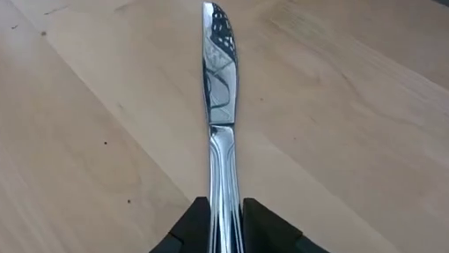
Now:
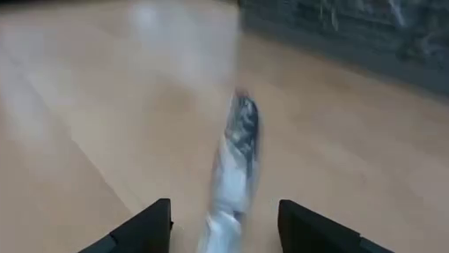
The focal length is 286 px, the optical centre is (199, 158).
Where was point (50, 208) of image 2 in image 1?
[57, 106]
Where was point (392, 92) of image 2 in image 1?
out of view
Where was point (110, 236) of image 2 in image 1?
on the gripper
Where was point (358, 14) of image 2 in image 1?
out of view
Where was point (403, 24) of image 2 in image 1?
out of view
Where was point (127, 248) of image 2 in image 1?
on the gripper
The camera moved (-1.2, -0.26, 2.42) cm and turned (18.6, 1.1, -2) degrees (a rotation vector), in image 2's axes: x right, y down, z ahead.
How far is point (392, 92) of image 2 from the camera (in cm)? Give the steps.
Same point in image 1: out of view, so can't triangulate
Estimated depth ≈ 19.8 cm
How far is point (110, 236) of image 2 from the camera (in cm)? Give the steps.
Same point in image 1: it moves with the camera, so can't triangulate
Estimated depth ≈ 7.0 cm
